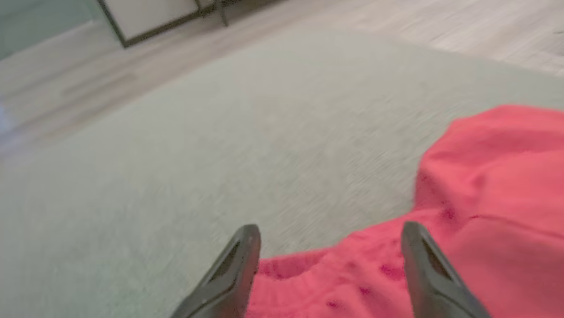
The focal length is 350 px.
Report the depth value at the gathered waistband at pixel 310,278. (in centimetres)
15.0
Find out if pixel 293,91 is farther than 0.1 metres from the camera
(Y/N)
Y
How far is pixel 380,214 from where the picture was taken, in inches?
7.5
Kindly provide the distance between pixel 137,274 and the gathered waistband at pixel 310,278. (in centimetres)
12.3
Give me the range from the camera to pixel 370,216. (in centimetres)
19.2
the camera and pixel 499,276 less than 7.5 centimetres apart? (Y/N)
N
